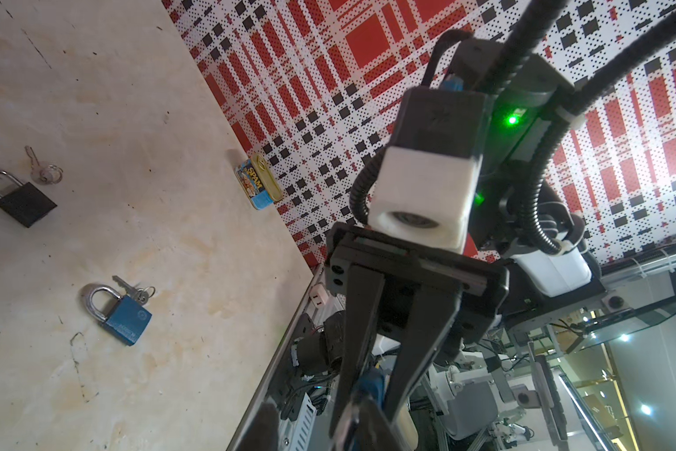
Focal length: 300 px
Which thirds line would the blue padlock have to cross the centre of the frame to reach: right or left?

right

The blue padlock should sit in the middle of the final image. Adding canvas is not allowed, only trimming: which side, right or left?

right

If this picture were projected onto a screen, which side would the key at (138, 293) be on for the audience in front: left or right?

left

